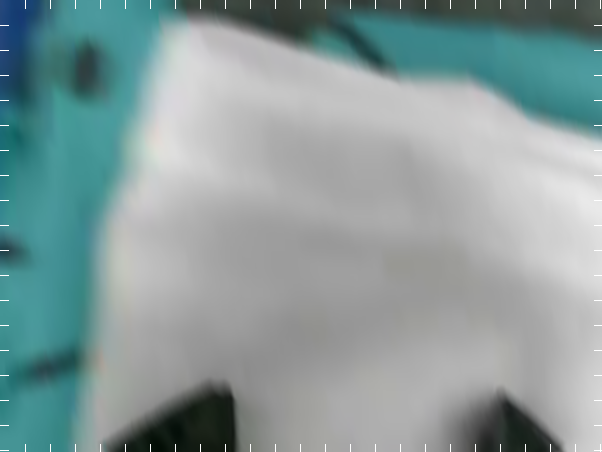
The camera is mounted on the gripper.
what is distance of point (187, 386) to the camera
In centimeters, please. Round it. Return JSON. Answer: {"result_cm": 13}
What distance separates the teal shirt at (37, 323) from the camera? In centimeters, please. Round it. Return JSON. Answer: {"result_cm": 13}
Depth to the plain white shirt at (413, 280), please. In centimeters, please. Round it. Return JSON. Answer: {"result_cm": 13}
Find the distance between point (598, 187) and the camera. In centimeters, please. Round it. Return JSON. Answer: {"result_cm": 14}
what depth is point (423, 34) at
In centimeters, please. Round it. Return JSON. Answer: {"result_cm": 15}
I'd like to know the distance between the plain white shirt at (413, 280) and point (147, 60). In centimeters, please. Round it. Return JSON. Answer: {"result_cm": 6}
